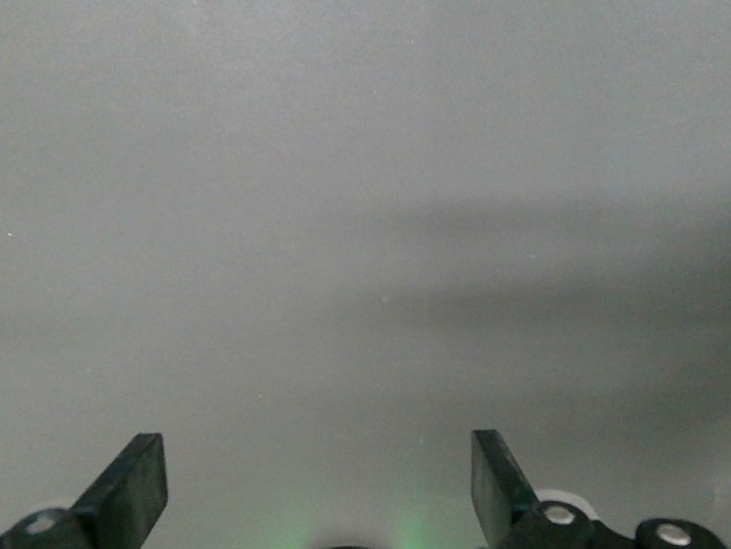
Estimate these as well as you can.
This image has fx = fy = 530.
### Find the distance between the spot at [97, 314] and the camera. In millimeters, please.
about 560 millimeters

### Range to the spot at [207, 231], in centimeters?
about 52.9 centimeters

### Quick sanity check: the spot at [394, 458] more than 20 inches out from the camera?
yes

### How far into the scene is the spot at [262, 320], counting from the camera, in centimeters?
about 56.3 centimeters

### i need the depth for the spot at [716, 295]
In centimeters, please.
about 55.6 centimeters

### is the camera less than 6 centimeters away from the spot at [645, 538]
no

